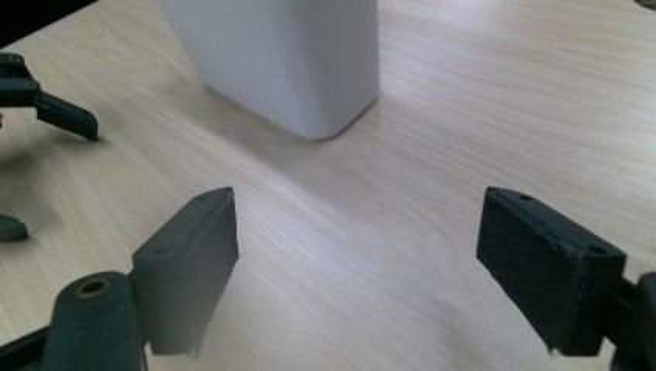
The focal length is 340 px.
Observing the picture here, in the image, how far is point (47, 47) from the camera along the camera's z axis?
374 millimetres

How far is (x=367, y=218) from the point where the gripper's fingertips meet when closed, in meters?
0.060

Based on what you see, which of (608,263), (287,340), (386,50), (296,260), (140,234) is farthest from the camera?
(386,50)

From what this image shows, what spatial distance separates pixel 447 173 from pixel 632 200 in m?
0.081

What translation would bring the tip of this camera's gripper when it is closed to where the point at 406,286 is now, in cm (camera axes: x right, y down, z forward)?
(2.6, 3.6, 3.5)

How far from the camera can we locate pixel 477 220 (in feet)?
0.526

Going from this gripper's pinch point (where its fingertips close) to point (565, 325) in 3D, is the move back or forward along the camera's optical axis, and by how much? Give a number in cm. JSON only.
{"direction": "back", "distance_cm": 4.6}

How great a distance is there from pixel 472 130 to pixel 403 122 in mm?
40

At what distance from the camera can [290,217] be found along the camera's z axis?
0.179 m

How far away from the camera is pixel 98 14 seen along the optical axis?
0.406 metres

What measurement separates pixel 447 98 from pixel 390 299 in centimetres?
13.6

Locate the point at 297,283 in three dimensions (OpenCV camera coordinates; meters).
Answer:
(-0.013, 0.045, 0.156)

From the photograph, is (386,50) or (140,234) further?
(386,50)

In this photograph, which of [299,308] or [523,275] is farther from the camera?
[299,308]

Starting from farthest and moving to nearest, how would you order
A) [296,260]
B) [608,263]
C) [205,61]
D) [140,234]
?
1. [205,61]
2. [140,234]
3. [296,260]
4. [608,263]

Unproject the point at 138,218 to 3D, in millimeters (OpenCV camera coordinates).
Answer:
(-111, 19, 197)

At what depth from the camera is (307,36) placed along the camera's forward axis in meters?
0.153

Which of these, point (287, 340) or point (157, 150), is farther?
point (157, 150)

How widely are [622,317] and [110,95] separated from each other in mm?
346

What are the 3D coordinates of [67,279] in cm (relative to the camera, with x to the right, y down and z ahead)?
(-14.0, 5.0, 18.0)

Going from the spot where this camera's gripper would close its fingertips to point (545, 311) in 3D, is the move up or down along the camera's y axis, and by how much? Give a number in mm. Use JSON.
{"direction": "down", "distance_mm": 19}

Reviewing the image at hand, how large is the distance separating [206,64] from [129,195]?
0.101m

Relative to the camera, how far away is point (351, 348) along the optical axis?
0.136m

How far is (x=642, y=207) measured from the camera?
150 millimetres

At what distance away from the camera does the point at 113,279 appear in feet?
0.204

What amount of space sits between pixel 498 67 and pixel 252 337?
0.222m

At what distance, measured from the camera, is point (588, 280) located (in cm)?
6.3
